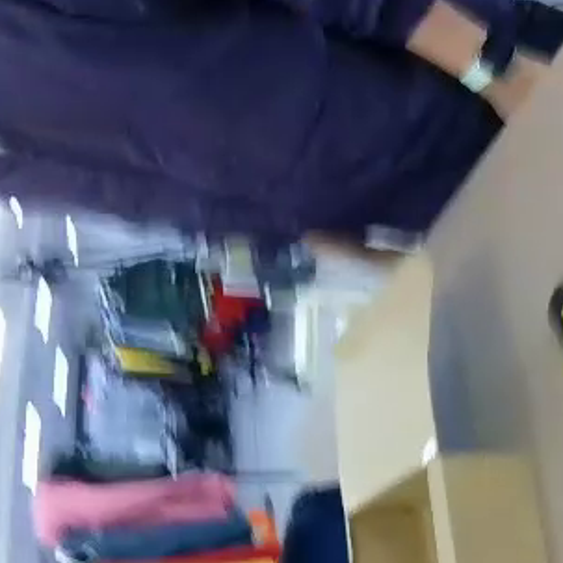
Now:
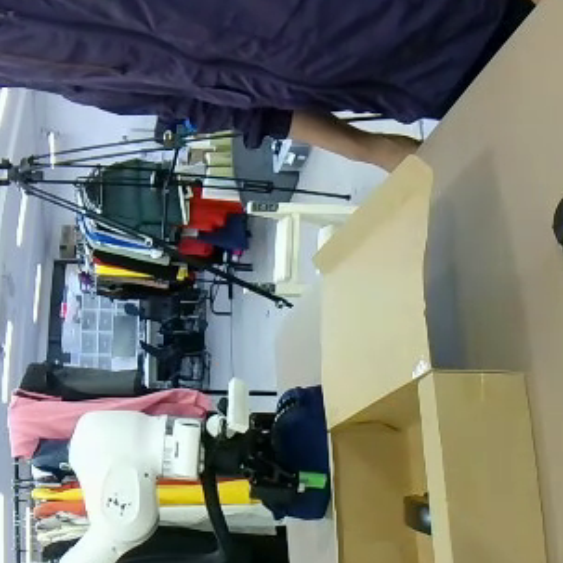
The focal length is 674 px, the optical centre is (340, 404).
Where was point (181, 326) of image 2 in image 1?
[204, 410]
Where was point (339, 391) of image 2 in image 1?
[354, 474]
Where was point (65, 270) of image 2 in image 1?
[90, 361]
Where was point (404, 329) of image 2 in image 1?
[412, 417]
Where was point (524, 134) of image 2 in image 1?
[519, 226]
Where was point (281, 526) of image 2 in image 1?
out of view
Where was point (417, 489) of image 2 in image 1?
out of view
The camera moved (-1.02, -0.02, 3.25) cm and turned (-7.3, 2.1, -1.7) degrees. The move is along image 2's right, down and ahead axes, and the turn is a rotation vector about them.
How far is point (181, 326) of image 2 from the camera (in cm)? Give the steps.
Same point in image 1: (204, 410)
Lens distortion: small
With the camera's turn undone = (204, 410) rotated by (7.3, -2.1, 1.7) degrees = (178, 319)
Disparity in y = 319 − 326 = -7 px, too small to triangulate
Depth by eye ≈ 542.1 cm
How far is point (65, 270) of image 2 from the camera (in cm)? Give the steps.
Same point in image 1: (90, 361)
Lens distortion: too large to triangulate
Depth by eye ≈ 519.2 cm
